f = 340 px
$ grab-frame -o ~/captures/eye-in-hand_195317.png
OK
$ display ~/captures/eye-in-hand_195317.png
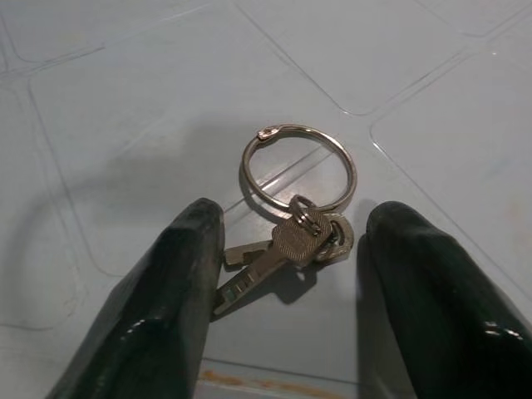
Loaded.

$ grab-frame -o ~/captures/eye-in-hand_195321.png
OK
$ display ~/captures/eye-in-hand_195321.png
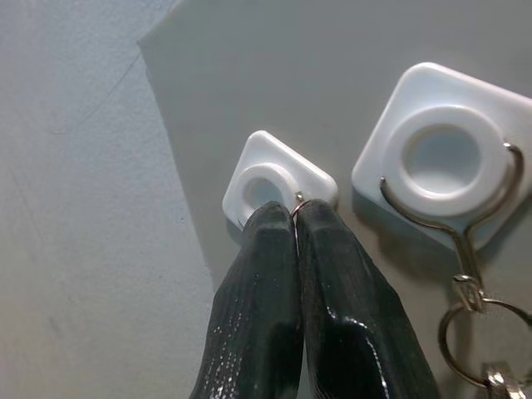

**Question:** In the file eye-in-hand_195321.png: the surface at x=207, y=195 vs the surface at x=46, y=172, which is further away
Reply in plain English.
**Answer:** Farther: the surface at x=46, y=172

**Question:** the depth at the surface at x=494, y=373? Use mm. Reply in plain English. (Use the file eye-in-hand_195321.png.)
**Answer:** The depth is 86 mm.

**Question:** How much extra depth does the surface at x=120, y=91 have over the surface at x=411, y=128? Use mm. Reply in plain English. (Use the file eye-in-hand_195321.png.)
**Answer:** Close to 90 mm.

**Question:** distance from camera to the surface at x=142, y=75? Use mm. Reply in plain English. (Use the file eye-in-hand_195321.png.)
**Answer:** Roughly 162 mm from the viewpoint.

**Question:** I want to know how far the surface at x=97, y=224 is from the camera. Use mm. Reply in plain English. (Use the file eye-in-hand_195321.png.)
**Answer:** Its depth is about 220 mm.

